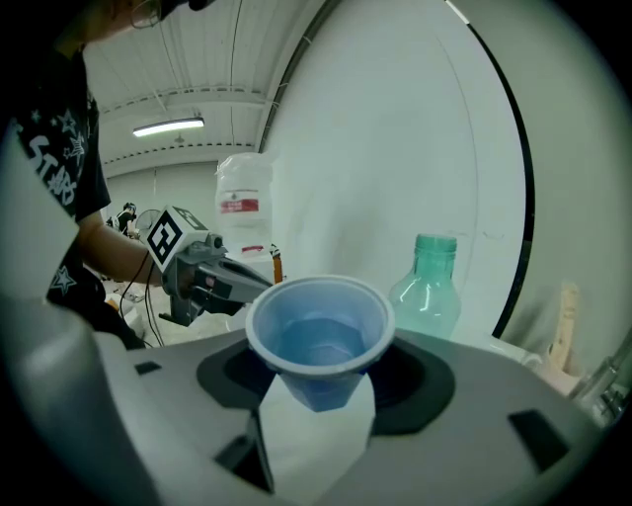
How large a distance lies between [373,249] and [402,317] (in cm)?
27.9

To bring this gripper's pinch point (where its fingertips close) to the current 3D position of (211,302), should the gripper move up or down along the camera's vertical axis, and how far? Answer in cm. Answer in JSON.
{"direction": "down", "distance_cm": 3.0}

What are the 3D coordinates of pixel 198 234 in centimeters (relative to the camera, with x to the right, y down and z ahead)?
(-16.7, -2.2, 17.1)

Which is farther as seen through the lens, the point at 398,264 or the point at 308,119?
the point at 308,119

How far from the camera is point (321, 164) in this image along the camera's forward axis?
28.80 inches

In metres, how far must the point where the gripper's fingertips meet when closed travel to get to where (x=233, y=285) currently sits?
0.121

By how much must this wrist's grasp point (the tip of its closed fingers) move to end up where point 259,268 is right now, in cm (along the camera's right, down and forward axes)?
(-28.9, 3.3, 58.0)

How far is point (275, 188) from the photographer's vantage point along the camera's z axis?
183.2 cm

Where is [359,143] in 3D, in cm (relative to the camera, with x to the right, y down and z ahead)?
(14.5, -39.2, 46.9)

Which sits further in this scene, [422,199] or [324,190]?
[324,190]

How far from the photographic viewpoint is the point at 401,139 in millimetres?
327

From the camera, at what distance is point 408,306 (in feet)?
0.729

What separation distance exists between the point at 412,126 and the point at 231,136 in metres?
3.812

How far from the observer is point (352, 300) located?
92mm

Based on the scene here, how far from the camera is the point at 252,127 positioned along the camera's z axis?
2.327m

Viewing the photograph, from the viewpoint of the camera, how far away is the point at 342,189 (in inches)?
23.67

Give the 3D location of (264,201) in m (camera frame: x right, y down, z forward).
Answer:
(-0.281, -0.247, 0.697)

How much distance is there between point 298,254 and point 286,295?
1086 mm

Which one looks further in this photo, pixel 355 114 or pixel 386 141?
pixel 355 114

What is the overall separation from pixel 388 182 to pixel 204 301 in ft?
1.686

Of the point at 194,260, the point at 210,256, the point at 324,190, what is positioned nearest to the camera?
the point at 194,260

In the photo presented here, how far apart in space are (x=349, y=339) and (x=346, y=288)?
0.042 m

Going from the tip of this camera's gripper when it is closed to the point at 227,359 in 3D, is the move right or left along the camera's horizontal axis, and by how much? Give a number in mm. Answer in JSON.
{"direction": "left", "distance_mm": 32}

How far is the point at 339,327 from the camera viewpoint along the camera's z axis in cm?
10.0

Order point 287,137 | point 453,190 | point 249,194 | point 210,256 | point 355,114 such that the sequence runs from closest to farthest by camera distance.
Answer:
point 210,256, point 453,190, point 355,114, point 249,194, point 287,137

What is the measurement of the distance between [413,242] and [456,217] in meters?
0.124

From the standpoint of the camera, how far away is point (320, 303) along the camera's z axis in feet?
0.320
